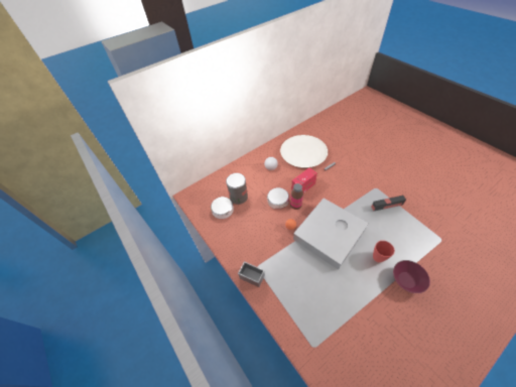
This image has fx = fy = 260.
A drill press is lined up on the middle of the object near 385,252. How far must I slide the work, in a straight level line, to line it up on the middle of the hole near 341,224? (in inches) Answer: approximately 6.0 inches
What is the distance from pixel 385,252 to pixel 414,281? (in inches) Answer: approximately 4.5 inches
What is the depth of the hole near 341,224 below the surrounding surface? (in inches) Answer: approximately 0.3 inches
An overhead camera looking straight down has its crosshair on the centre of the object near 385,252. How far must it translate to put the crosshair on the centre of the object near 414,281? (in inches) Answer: approximately 4.0 inches
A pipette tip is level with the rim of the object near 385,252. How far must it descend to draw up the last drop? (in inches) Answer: approximately 2.5 inches
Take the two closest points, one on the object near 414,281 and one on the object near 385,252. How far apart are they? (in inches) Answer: approximately 0.9 inches
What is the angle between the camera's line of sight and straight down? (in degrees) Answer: approximately 38 deg
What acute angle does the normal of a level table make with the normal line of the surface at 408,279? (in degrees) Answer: approximately 1 deg
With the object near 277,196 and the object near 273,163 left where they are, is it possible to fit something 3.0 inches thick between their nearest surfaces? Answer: yes
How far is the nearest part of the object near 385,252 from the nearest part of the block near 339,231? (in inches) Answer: approximately 2.1 inches
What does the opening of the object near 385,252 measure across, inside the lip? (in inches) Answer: approximately 2.2 inches
